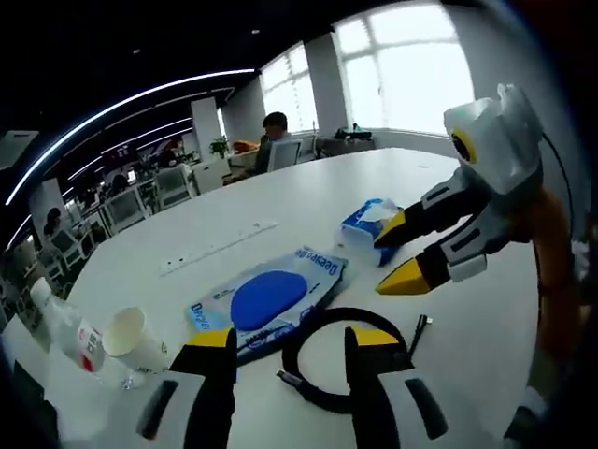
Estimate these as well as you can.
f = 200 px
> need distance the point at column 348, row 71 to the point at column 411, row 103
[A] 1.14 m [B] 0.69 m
[A] 1.14 m
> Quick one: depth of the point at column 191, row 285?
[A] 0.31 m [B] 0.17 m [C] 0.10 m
[A] 0.31 m
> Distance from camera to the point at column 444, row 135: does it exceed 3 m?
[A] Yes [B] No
[B] No
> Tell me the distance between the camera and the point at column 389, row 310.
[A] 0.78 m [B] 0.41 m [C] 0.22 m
[C] 0.22 m
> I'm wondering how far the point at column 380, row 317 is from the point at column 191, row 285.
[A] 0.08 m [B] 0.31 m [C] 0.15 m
[B] 0.31 m
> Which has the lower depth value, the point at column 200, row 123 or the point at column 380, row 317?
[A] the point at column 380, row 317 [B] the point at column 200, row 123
[A] the point at column 380, row 317
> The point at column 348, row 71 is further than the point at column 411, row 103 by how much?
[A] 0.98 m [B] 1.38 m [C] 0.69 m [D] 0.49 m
[D] 0.49 m
